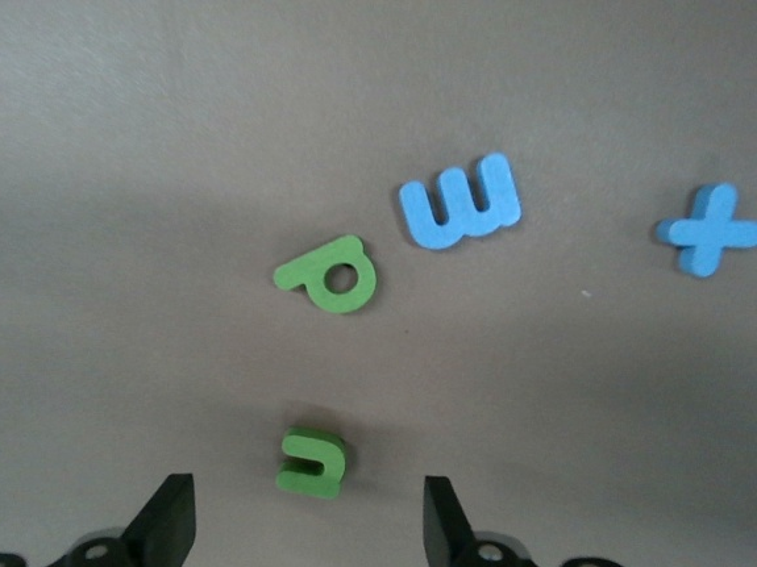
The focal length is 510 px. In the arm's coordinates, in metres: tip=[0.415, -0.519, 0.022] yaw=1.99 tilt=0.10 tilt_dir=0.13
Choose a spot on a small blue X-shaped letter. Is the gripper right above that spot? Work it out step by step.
Small blue X-shaped letter: pixel (711, 230)
Where the gripper would land: (313, 480)
Gap right in the picture ≈ 0.133 m
Gap up in the picture ≈ 0.087 m
Picture right, in the arm's axes = (cos(yaw), sin(yaw)) = (cos(1.99), sin(1.99)) = (-0.407, 0.913)
Picture up, in the arm's axes = (-sin(yaw), cos(yaw)) = (-0.913, -0.407)
Move = gap right × picture right + gap up × picture up = 0.133 × (-0.407, 0.913) + 0.087 × (-0.913, -0.407) = (-0.134, 0.086) m
New position = tip + move = (0.415, -0.519) + (-0.134, 0.086) = (0.281, -0.433) m
Distance to move = √((-0.134)² + 0.086²) = 0.159 m
Lined up (within 0.02 m)? 0.159 ≥ 0.02, so no
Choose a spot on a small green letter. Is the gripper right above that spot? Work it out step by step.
Small green letter: pixel (307, 270)
Where the gripper would land: (313, 480)
Gap right in the picture ≈ 0.000 m
Gap up in the picture ≈ 0.077 m
Picture right, in the arm's axes = (cos(yaw), sin(yaw)) = (cos(1.99), sin(1.99)) = (-0.407, 0.913)
Picture up, in the arm's axes = (-sin(yaw), cos(yaw)) = (-0.913, -0.407)
Move = gap right × picture right + gap up × picture up = 0.000 × (-0.407, 0.913) + 0.077 × (-0.913, -0.407) = (-0.070, -0.031) m
New position = tip + move = (0.415, -0.519) + (-0.070, -0.031) = (0.345, -0.550) m
Distance to move = √((-0.070)² + (-0.031)²) = 0.077 m
Lined up (within 0.02 m)? 0.077 ≥ 0.02, so no
